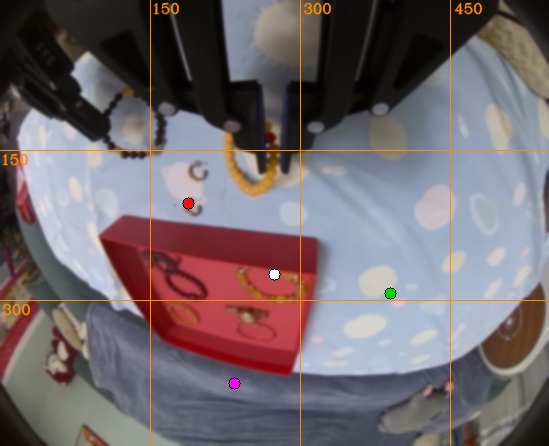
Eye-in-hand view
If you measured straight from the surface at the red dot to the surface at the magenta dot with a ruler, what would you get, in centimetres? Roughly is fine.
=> 83 centimetres.
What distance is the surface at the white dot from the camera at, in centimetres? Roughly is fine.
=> 22 centimetres.
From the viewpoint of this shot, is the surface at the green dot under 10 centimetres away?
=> No.
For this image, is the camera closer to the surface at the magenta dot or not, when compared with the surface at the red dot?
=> No.
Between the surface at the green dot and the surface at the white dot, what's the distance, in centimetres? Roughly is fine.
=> 14 centimetres.
